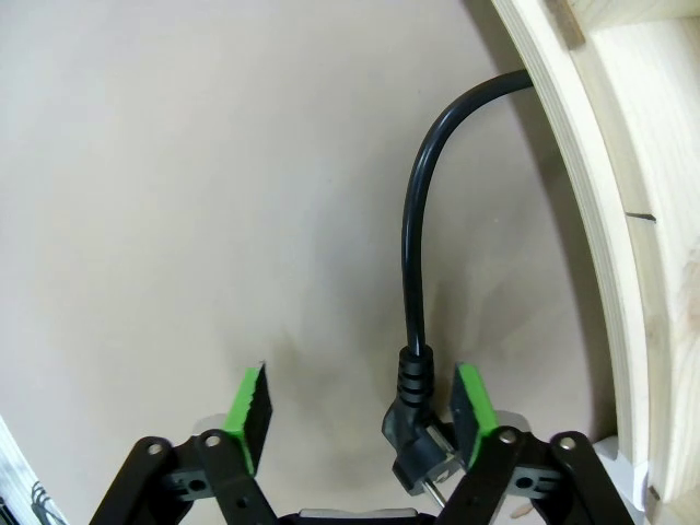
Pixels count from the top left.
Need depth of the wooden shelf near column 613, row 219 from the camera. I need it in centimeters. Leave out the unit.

10.1

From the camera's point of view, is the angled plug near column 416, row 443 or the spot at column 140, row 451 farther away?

angled plug near column 416, row 443

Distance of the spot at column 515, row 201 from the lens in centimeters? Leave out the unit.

15.4

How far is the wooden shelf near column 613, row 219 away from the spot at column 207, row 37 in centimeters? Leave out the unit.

18.2

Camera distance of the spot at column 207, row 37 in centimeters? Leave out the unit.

15.5

